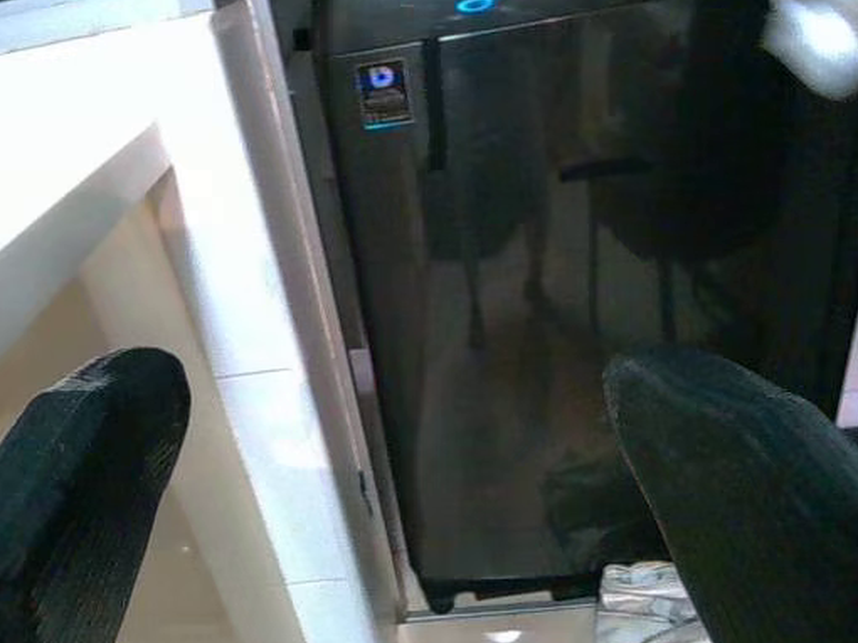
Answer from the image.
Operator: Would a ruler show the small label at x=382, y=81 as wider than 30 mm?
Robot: Yep.
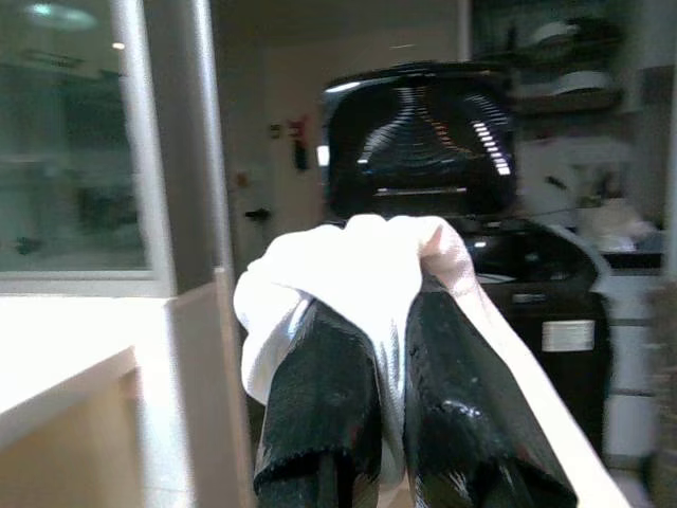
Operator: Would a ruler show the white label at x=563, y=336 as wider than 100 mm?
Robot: Nope.
